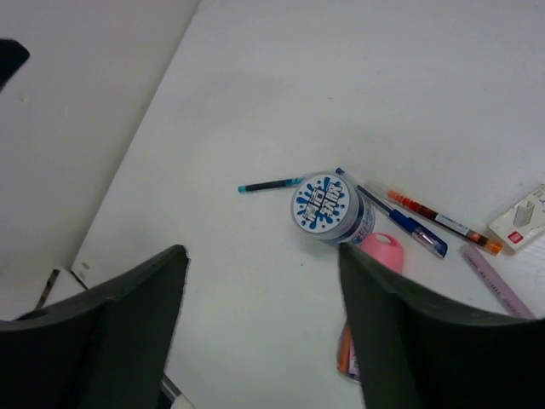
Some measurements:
What lateral correction lines the TCP up with the jar lid seen at [325, 207]?
1. right 5 centimetres 2. left 5 centimetres
Answer: 1
camera to the jar lid seen at [325, 207] distance pls
1. 31 centimetres 2. 73 centimetres 3. 48 centimetres
Answer: 1
